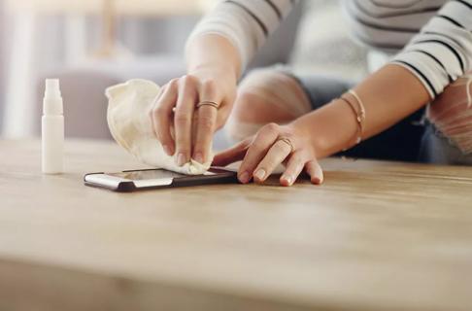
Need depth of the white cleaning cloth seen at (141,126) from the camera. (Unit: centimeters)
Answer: 104.6 cm, roughly.
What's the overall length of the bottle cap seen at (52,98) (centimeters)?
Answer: Around 3.4 cm long.
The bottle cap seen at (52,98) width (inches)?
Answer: roughly 0.7 in
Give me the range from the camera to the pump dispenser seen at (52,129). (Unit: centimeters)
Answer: Roughly 104.9 cm.
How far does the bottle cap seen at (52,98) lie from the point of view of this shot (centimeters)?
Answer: About 103.6 cm.
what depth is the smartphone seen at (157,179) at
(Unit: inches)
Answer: Approximately 37.7 in.
